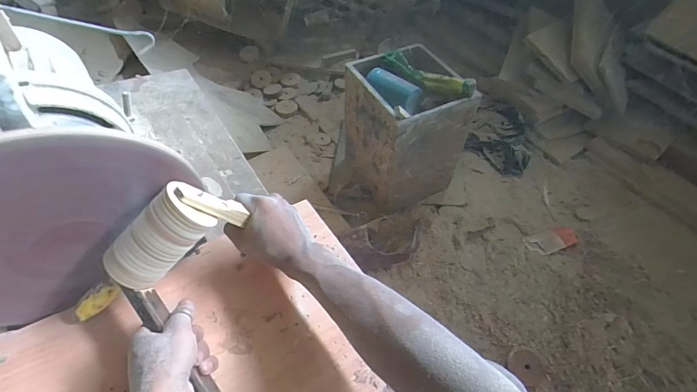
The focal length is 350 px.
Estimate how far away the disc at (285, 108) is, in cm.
113.7
